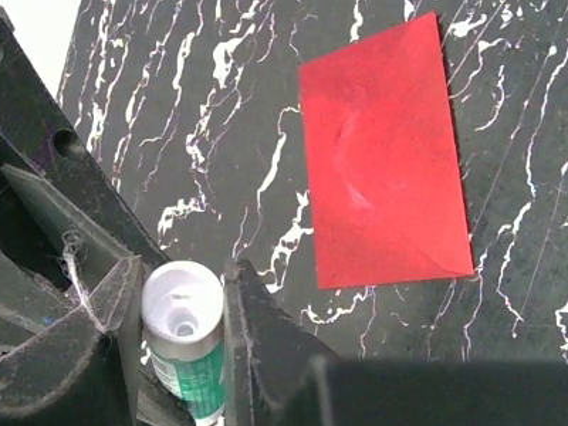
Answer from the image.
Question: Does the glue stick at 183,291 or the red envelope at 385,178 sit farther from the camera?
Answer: The red envelope

